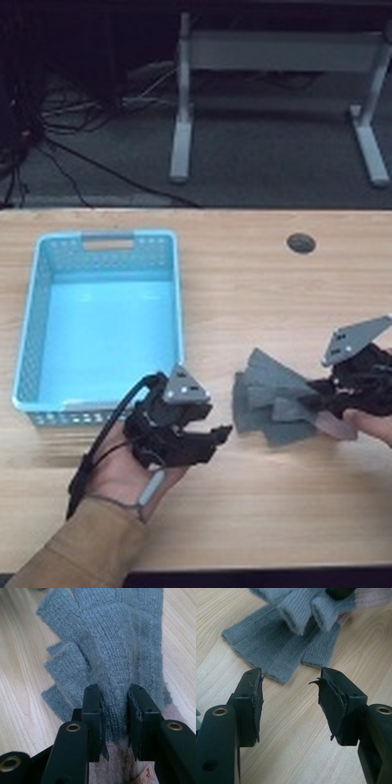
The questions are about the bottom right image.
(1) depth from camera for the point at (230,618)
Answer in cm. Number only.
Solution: 20.8
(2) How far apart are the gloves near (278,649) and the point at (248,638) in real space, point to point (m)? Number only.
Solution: 0.034
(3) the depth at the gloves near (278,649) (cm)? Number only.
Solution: 19.2
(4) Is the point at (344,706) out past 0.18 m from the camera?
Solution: nope
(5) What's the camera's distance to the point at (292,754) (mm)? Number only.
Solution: 154
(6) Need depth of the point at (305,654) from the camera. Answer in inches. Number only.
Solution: 7.7
